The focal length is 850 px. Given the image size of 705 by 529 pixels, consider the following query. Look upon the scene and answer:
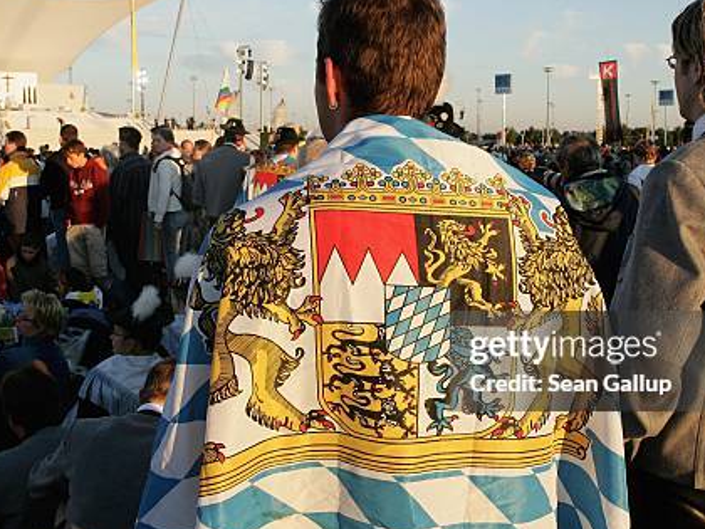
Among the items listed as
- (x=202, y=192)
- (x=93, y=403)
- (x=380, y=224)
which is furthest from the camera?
(x=202, y=192)

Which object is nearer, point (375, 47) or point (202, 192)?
point (375, 47)

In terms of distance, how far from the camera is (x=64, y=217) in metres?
9.46

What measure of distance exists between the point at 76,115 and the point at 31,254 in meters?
32.0

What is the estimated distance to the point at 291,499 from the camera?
147 cm

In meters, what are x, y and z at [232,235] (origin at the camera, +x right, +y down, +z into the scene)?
(-0.20, -0.05, 1.41)

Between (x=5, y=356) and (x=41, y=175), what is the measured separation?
18.5 ft

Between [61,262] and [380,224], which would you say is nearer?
[380,224]

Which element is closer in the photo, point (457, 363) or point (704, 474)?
point (457, 363)

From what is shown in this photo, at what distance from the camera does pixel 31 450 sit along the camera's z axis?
10.2ft

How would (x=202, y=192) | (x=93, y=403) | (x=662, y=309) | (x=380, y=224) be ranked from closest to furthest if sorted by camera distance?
(x=380, y=224), (x=662, y=309), (x=93, y=403), (x=202, y=192)

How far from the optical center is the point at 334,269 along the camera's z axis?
4.62 ft

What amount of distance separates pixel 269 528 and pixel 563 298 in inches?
25.8

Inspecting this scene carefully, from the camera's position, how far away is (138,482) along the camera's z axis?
102 inches

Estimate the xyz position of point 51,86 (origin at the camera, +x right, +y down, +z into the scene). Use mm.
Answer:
(-19046, -11249, 53548)

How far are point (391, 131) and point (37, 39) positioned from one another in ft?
229

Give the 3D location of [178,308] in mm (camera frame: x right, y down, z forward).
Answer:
(-1158, 291, 5674)

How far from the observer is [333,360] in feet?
4.68

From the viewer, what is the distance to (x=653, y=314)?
5.79 feet

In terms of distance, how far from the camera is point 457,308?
1.45 meters

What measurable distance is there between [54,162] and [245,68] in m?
19.8

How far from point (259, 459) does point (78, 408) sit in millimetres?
2696

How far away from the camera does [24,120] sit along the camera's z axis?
112 ft
